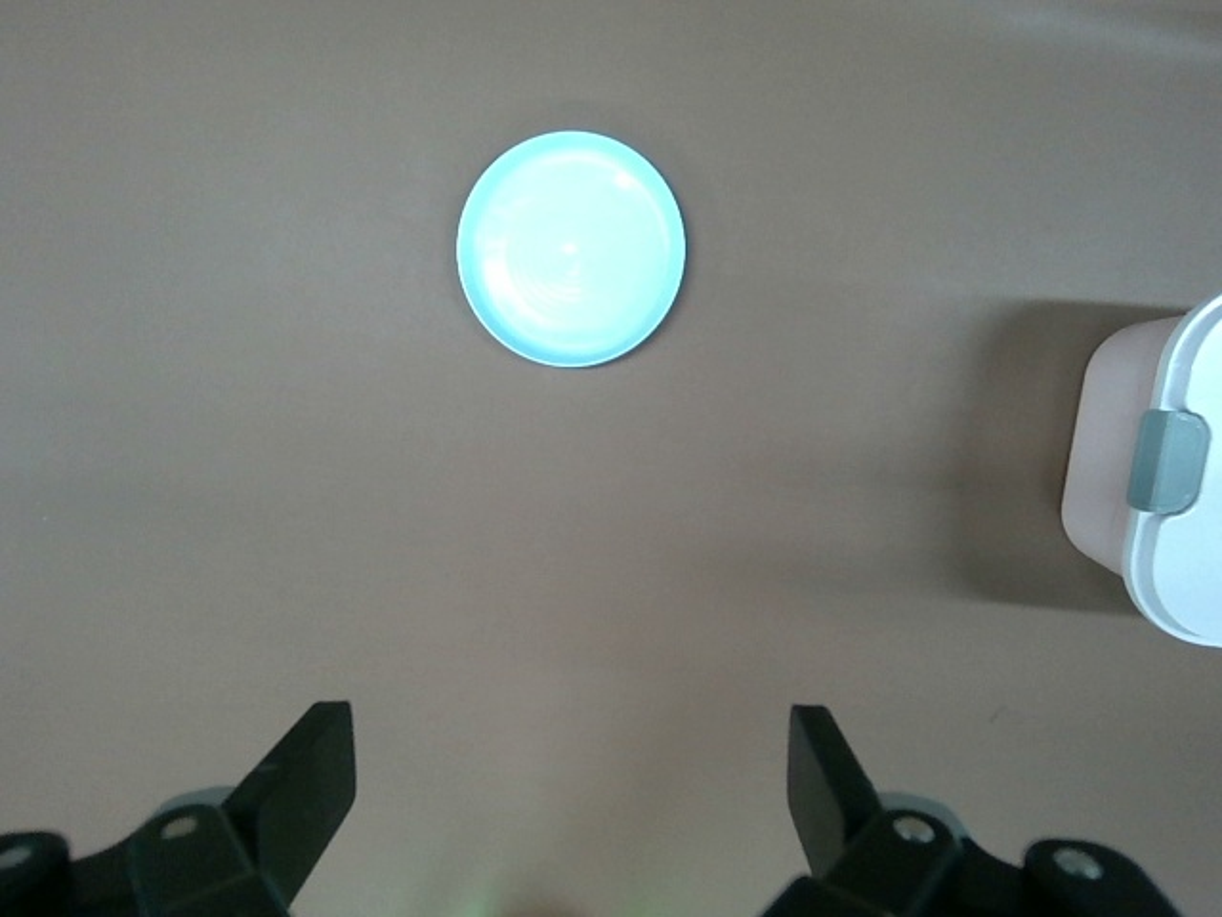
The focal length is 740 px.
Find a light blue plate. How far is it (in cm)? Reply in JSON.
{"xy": [569, 228], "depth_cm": 60.6}
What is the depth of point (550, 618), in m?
0.665
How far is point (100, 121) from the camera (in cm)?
62.1
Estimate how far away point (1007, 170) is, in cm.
58.7
